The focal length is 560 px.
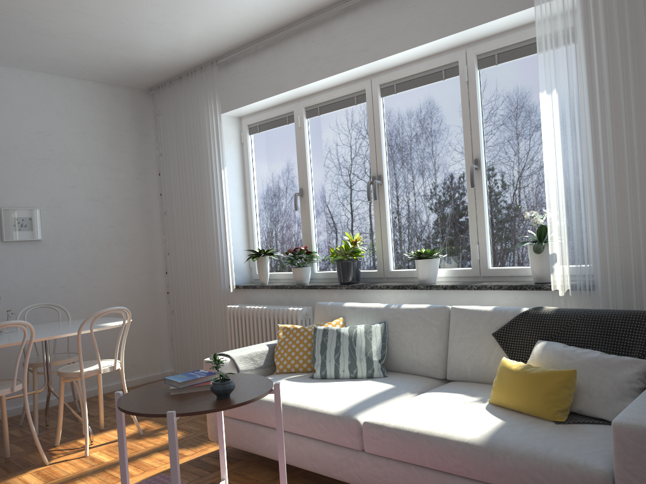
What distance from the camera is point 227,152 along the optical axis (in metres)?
4.97

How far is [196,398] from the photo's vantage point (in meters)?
2.15

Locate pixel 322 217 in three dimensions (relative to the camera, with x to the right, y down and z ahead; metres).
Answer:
(-0.01, -0.28, 4.52)

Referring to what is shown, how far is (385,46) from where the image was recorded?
12.1 ft

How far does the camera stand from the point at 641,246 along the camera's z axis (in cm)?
268

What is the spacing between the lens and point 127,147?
5.46 metres

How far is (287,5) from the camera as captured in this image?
3.88 m

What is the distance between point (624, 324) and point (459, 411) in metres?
0.83

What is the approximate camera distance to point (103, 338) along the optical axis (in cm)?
520

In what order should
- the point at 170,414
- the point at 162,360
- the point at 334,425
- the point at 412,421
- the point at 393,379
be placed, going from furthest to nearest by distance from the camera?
the point at 162,360, the point at 393,379, the point at 334,425, the point at 412,421, the point at 170,414

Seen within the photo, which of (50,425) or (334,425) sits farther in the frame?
(50,425)

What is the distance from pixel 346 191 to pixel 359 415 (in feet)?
6.99

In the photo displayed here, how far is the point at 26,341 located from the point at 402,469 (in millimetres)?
2410

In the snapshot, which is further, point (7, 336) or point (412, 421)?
point (7, 336)

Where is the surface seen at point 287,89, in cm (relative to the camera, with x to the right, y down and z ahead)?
(-28, -126, 435)

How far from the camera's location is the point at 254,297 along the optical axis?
4.75 m

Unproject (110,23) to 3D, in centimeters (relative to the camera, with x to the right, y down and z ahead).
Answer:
(-151, -162, 397)

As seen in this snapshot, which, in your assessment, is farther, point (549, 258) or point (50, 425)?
point (50, 425)

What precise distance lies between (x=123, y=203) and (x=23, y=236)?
976mm

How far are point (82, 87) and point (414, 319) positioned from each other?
3.85m

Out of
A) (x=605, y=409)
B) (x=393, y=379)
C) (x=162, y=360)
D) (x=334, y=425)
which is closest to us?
(x=605, y=409)

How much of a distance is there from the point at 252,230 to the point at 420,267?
1944 millimetres

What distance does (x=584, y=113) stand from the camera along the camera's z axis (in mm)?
2807
